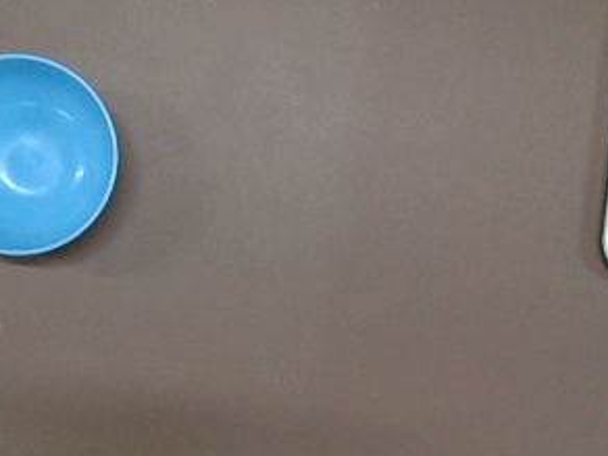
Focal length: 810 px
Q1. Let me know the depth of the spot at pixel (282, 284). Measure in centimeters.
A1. About 60.4 cm

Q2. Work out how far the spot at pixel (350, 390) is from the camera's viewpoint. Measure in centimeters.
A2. About 61.0 cm

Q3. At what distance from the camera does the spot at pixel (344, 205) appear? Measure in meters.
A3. About 0.609 m

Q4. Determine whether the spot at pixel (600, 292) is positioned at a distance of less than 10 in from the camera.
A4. No

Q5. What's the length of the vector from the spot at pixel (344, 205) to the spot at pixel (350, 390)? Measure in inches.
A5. About 5.5 in

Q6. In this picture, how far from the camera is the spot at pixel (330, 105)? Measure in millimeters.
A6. About 608 mm

